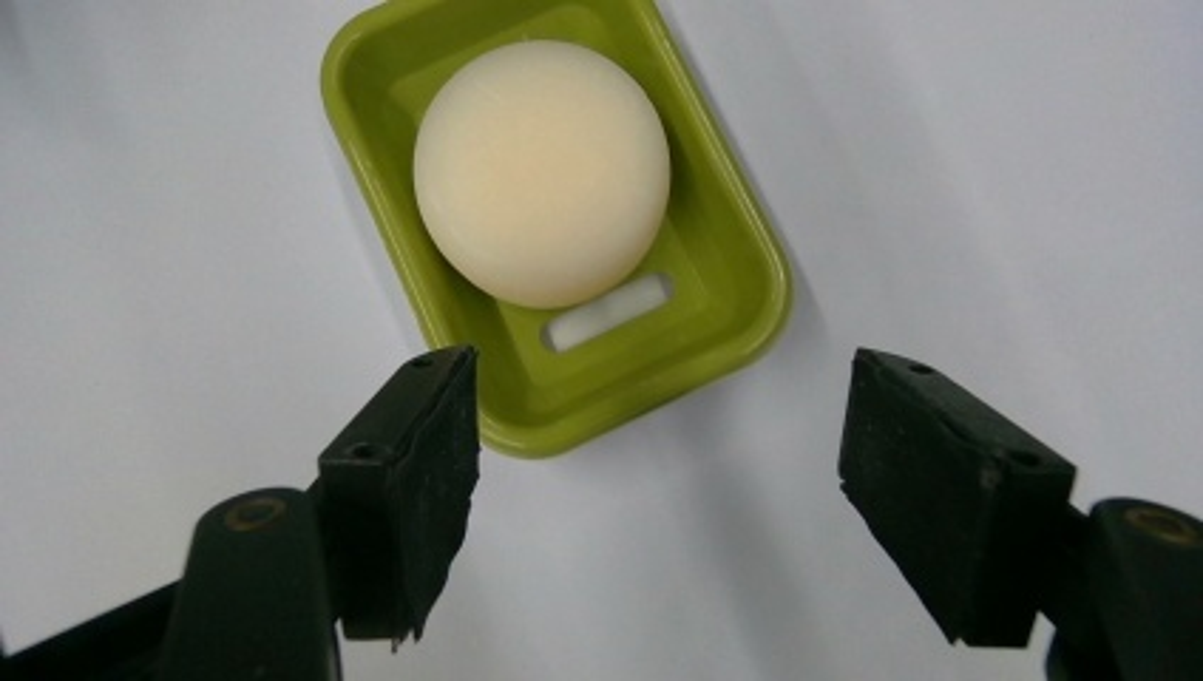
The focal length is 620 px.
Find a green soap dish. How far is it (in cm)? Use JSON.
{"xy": [557, 395], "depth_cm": 17.6}
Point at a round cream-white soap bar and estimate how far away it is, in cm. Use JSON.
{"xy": [540, 154], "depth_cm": 14.9}
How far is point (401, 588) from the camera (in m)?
0.070
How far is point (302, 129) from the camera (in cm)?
20.5
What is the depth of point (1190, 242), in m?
0.191
